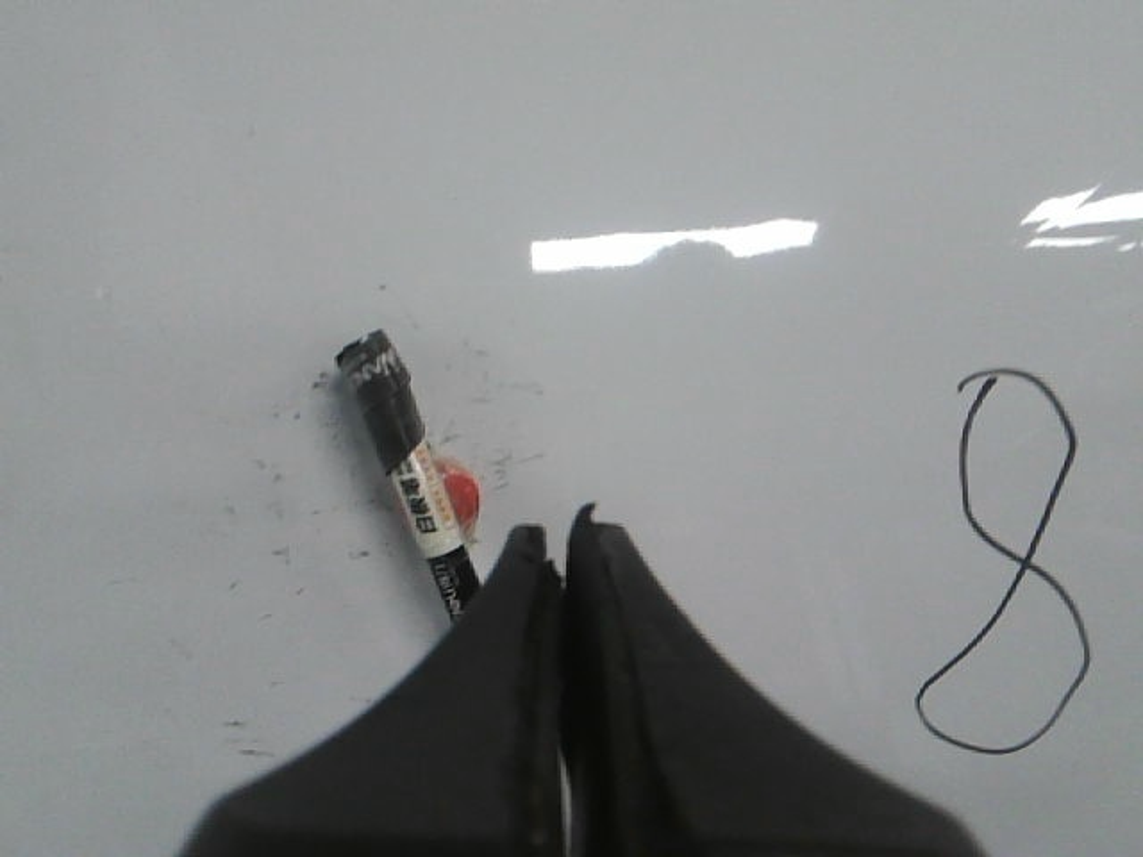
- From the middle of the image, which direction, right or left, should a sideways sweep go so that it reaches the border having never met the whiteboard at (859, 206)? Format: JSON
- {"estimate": "left"}
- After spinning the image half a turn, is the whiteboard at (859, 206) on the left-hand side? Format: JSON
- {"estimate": "yes"}
